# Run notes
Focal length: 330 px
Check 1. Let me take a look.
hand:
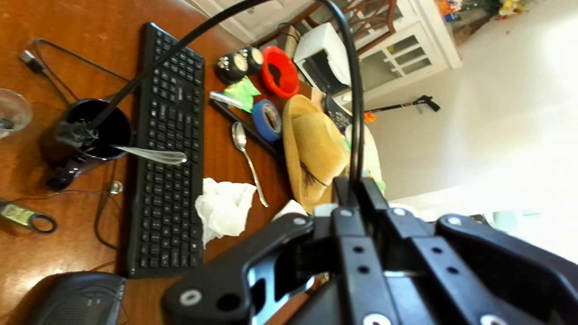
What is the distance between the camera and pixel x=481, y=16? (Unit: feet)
8.1 ft.
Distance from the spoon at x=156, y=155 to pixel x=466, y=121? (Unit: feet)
7.6 ft.
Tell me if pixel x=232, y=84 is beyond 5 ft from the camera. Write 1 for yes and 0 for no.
0
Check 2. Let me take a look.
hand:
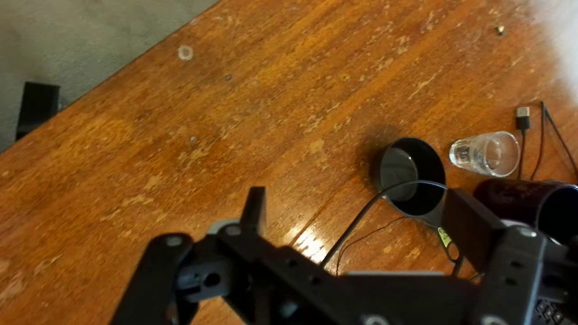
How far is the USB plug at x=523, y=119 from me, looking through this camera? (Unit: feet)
1.5 ft.
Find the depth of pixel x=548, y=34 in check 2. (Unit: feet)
1.6 ft.
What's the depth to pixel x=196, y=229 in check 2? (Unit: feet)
1.1 ft.
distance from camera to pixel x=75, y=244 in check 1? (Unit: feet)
1.5 ft.
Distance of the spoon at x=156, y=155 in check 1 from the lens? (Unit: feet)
1.7 ft.
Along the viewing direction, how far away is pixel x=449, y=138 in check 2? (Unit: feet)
1.4 ft.
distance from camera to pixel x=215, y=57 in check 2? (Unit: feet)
1.1 ft.
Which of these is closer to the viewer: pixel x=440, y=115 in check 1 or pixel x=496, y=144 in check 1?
Pixel x=496, y=144 in check 1.
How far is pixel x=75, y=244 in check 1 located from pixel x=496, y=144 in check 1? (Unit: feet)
7.5 ft.
